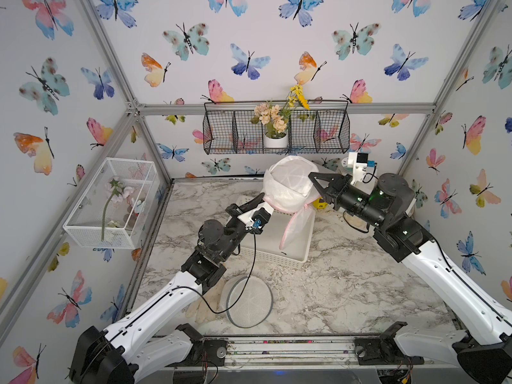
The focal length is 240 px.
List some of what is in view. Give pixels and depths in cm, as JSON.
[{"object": "white pot with flowers", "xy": [273, 118], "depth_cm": 82.5}, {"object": "pink artificial rose", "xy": [116, 192], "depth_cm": 75.7}]
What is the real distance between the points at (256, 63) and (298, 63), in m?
0.15
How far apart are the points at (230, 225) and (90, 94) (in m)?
0.65
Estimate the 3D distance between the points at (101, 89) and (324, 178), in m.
0.80
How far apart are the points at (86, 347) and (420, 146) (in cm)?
128.0
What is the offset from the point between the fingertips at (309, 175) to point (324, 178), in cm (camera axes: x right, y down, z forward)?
3.6, 1.0, -1.5
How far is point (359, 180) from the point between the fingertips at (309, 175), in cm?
12.0
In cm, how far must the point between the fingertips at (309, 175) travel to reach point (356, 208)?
14.4
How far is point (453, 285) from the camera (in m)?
0.43
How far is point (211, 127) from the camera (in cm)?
99.5
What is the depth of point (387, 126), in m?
1.05
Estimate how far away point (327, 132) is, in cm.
102.8
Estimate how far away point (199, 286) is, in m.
0.52
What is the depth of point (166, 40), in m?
0.80
